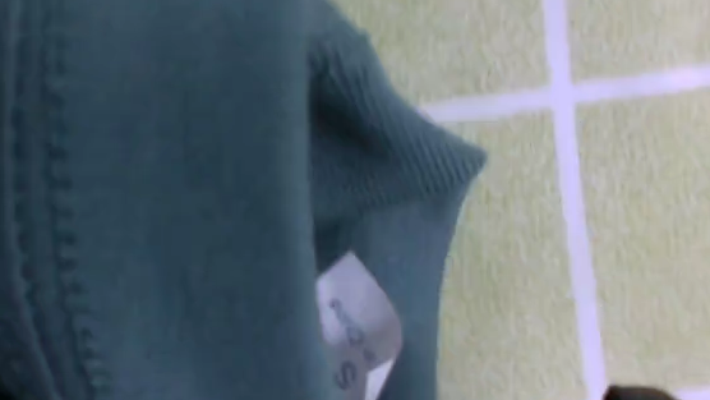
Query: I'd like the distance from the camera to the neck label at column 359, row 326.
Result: Approx. 14.0 cm.
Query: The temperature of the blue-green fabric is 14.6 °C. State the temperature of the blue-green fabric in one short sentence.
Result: The blue-green fabric is at 14.6 °C.
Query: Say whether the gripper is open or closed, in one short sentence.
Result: It can't be determined, because the gripper's jaws aren't clearly visible.
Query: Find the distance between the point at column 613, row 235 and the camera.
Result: Approx. 15.0 cm.
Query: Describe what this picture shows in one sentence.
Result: A close-up, slightly blurry view shows a blue-green garment with ribbed fabric and a white label, lying over a pale yellowish-green surface marked with white grid lines.
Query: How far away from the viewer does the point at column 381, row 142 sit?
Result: Approx. 13.6 cm.
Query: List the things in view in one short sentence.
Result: In view are a blue-green piece of clothing, a white label, a pale surface with white grid lines, and a dark object at the bottom edge.
